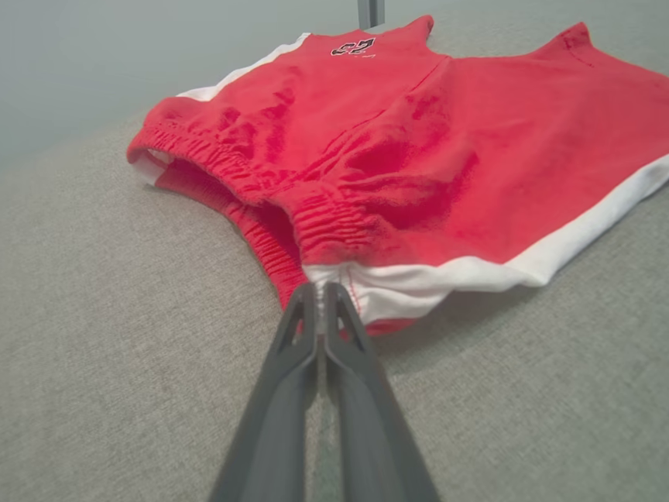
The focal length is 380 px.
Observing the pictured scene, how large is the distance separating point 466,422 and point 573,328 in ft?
0.185

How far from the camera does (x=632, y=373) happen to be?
132 millimetres

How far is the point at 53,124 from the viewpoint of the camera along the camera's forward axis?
0.539 m

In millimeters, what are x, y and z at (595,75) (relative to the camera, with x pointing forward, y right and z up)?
(251, 170, 115)

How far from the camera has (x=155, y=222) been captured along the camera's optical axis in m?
0.200

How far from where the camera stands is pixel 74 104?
1.778 ft

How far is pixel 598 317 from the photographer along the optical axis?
14.5 centimetres

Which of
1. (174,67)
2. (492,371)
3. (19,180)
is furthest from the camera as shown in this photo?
(174,67)

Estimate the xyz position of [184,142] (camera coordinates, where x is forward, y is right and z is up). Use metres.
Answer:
(0.193, -0.076, 0.055)

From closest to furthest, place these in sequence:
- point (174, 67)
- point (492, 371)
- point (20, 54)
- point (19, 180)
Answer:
point (492, 371)
point (19, 180)
point (20, 54)
point (174, 67)

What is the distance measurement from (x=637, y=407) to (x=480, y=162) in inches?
4.88

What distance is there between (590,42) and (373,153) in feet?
0.741

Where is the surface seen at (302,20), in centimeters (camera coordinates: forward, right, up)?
(66.4, -5.5, 39.5)

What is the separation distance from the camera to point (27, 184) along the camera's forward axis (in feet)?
0.859

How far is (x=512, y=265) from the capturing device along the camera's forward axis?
15.3 centimetres

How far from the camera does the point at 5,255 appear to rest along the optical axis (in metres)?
0.200

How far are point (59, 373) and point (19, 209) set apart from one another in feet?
0.494

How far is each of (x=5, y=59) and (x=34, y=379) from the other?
1.767ft

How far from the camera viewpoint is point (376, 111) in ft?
0.767

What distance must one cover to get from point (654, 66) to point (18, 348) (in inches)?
16.47

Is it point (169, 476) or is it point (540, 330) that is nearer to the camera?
point (169, 476)

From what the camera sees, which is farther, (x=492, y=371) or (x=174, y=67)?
(x=174, y=67)

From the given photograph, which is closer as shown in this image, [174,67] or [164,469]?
[164,469]
